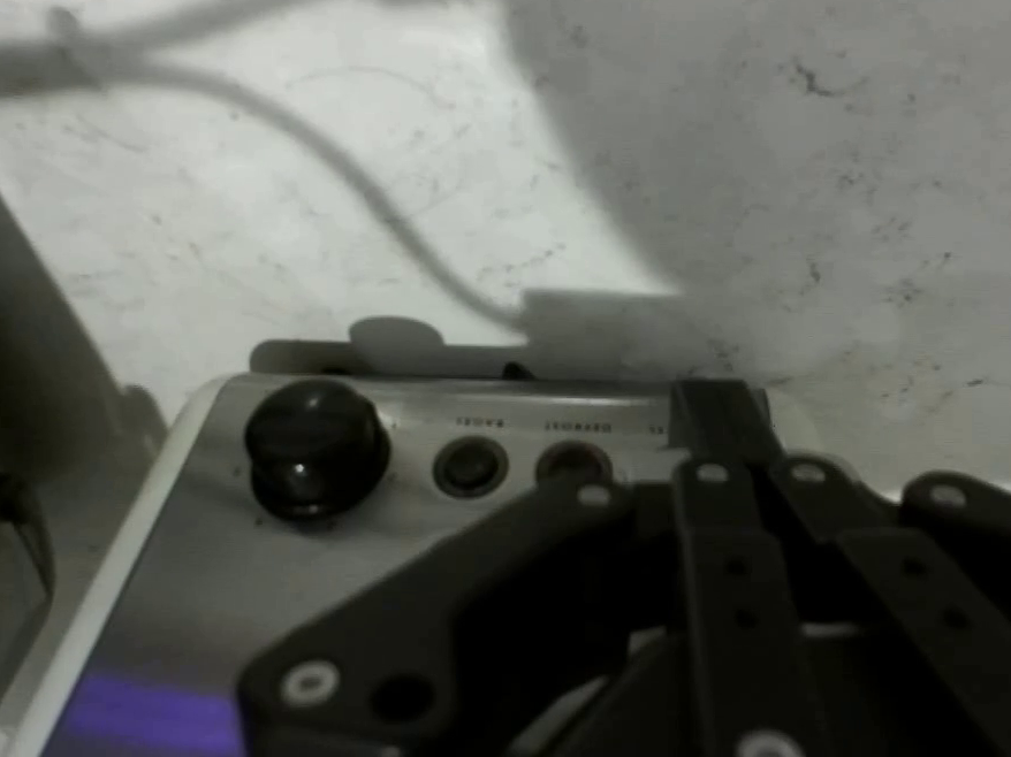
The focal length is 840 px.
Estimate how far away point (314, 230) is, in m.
0.203
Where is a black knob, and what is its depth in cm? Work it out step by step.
Location: (314, 450)
Endpoints: (305, 381), (330, 518)
Size in pixels = sqrt((330 - 305)^2 + (518 - 381)^2) = 139 px
Actual size ≈ 2.9 cm
Distance = focal length * actual size / size in pixels = 840 * 2.9 / 139 = 17.5 cm
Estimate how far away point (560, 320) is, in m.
0.217
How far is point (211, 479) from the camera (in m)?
0.182
